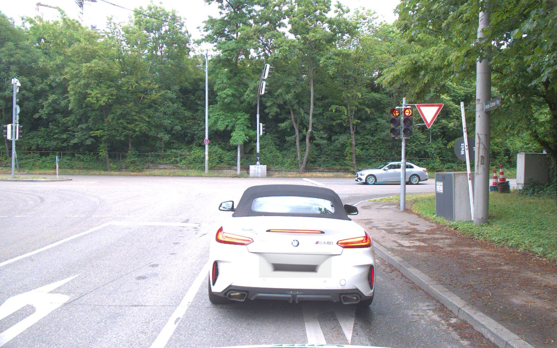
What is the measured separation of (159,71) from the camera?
3959 cm

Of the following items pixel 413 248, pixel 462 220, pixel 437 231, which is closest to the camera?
pixel 413 248

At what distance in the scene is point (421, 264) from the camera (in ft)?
23.9

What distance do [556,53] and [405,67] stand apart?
9961 millimetres

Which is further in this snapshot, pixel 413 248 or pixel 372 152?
pixel 372 152

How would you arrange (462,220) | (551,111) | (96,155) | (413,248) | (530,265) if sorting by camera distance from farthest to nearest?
(96,155) > (551,111) > (462,220) > (413,248) > (530,265)

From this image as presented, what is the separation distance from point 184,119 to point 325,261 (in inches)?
1620

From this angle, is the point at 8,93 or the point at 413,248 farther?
the point at 8,93

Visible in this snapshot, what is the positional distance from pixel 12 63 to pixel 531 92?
37378 mm

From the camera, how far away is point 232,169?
40.6 meters

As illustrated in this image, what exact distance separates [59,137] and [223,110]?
13845 millimetres

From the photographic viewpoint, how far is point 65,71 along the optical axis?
3811 cm

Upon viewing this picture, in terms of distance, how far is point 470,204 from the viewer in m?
12.1

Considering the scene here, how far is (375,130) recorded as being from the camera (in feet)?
145

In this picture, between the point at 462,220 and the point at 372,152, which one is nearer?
the point at 462,220

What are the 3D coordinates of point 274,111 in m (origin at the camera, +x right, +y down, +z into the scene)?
(-0.74, -4.83, 39.93)

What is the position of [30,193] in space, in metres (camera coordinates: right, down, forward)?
(-11.36, 0.97, 21.04)

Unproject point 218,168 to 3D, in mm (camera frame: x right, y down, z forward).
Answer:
(-5641, -177, 40553)

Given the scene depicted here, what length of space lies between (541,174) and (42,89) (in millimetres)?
36478

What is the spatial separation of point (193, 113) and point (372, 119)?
662 inches

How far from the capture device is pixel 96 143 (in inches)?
1591

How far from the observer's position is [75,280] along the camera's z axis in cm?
624

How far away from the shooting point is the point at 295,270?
4614mm
